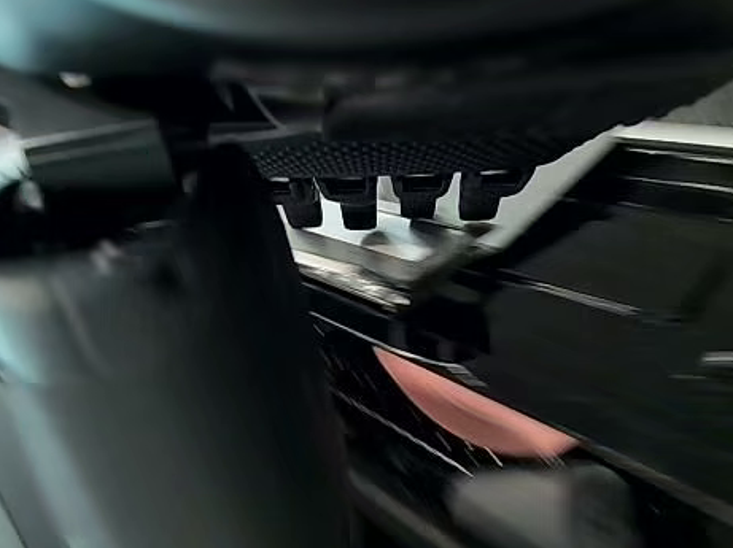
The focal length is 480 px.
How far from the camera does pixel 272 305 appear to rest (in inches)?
2.41

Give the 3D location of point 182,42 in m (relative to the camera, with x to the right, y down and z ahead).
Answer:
(-0.017, -0.022, 0.048)

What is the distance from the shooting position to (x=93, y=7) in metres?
0.046

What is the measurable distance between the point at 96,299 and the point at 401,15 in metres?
0.040

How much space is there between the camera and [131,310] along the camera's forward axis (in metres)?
0.049

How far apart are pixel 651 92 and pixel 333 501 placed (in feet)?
0.218

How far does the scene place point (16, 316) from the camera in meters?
0.046

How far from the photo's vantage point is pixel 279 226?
0.218 ft

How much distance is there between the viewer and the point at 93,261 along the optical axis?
0.047 metres

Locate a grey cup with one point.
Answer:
(544,520)

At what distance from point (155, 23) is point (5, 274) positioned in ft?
0.089

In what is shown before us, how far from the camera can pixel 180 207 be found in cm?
5.4

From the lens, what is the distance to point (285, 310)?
6.3 cm

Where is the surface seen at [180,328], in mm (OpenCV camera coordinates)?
(-20, 6, 52)

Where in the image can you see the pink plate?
(463, 410)

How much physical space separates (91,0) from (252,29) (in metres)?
0.014
